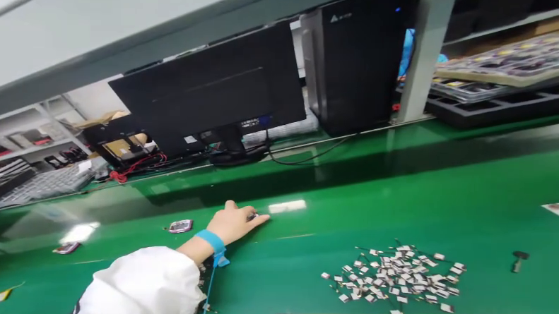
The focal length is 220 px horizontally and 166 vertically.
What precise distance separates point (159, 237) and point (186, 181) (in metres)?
0.295

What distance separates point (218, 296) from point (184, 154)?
1.898 feet

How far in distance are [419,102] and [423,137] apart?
0.119m

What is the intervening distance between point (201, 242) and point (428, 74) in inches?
26.04

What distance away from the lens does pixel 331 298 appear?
238mm

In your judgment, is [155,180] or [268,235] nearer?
[268,235]

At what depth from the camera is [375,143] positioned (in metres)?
0.700

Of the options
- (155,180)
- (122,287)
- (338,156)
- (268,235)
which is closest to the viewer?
(122,287)

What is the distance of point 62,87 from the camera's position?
1.431ft

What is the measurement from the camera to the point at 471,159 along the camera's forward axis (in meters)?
0.751

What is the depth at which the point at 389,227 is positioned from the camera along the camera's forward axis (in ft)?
1.121

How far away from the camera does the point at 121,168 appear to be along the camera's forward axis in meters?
0.717

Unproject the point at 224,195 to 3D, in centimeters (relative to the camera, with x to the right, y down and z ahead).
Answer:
(-22.2, 20.5, 84.5)

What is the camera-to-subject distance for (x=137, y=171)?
70.8 centimetres

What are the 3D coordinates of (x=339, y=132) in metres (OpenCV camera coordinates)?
(0.157, -0.082, 0.676)

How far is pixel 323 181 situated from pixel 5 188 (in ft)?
4.508

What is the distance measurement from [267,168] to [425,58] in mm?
495

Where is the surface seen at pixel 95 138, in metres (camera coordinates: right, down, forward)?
(-0.587, -0.086, 0.644)

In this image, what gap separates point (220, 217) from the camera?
1.120ft

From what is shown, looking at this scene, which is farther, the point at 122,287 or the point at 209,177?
the point at 209,177

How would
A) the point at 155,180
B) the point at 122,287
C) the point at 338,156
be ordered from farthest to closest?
the point at 155,180 → the point at 338,156 → the point at 122,287

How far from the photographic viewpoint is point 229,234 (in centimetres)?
30.3

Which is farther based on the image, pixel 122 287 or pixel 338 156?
pixel 338 156
